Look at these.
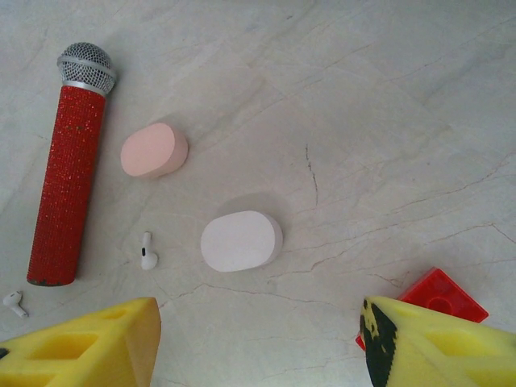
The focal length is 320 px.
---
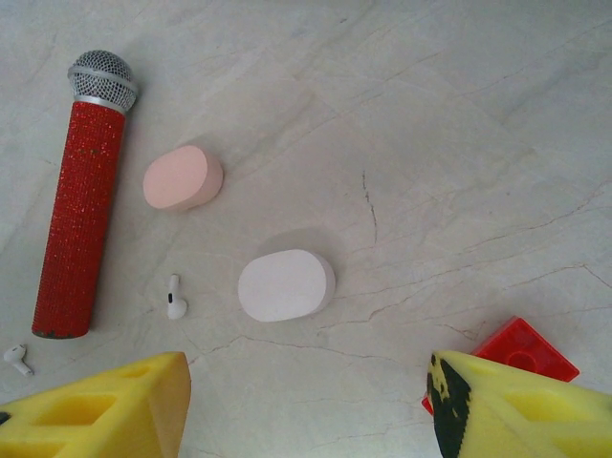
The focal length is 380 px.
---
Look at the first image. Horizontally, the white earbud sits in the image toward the left.
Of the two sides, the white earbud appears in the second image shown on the left.
